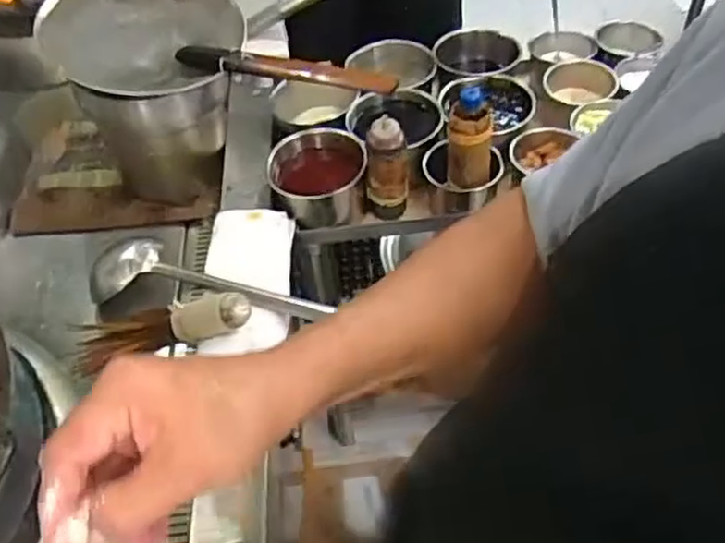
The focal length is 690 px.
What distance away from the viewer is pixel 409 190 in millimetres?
1068

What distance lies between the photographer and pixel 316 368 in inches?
15.48

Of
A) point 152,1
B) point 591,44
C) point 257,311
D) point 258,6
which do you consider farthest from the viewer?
point 258,6

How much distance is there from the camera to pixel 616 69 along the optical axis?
121.4 centimetres

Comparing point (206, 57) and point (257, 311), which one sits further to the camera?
point (206, 57)

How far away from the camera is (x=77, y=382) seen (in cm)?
93.5

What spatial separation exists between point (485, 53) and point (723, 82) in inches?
42.39

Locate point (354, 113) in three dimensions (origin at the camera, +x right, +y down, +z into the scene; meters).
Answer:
(-0.012, -0.261, 1.143)

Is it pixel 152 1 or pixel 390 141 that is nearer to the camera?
pixel 390 141

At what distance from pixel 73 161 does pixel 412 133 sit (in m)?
0.60

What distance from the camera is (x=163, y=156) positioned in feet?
3.65

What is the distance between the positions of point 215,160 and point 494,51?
1.837 feet

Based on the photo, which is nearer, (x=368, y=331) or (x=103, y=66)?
(x=368, y=331)

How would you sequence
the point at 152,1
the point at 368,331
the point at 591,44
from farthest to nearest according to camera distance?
the point at 591,44, the point at 152,1, the point at 368,331

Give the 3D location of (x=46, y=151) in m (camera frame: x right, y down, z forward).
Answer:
(-0.570, -0.217, 1.284)

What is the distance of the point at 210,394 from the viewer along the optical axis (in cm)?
35.9

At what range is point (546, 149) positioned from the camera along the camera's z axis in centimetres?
112.7

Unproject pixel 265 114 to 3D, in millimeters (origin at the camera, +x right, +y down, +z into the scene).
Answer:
(-167, -274, 1216)

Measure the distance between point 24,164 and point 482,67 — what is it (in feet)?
2.78

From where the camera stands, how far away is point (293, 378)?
1.257 feet

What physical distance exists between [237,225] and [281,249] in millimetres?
75

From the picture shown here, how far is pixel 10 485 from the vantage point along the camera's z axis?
0.74 m

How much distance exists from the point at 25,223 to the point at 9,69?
418 mm
